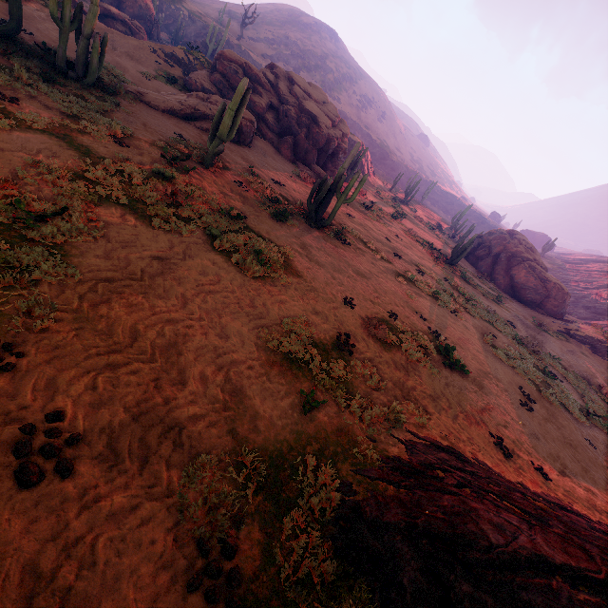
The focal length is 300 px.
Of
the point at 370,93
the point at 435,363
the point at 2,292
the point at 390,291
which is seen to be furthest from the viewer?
the point at 370,93

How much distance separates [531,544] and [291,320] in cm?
561

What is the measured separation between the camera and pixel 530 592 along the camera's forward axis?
10.7ft

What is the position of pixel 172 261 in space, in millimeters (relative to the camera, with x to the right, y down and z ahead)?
(-3009, -967, 6953)

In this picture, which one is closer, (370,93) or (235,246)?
(235,246)

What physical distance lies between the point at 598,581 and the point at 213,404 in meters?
5.27

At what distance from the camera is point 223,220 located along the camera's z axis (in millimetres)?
9508

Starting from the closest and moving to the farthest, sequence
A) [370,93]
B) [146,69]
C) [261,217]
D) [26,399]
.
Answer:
1. [26,399]
2. [261,217]
3. [146,69]
4. [370,93]

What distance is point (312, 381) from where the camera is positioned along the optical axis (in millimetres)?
6391

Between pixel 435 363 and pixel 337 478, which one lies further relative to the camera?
pixel 435 363

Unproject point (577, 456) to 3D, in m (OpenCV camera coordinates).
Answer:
(9.32, 5.20, 10.38)

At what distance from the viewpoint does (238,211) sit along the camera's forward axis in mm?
11062

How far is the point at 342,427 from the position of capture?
229 inches

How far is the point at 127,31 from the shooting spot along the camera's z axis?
26.1 m

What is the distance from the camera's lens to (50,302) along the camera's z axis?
15.3 ft

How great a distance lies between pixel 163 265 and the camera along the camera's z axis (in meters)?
6.71

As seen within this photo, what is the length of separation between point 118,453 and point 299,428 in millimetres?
2757

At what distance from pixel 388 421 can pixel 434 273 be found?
15822mm

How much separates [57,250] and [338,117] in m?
27.3

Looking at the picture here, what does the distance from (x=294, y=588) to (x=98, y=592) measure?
201cm

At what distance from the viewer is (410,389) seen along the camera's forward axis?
8.12 metres

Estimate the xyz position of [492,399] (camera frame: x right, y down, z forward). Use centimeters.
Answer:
(638, 323, 1029)

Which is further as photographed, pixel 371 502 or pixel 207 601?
pixel 371 502
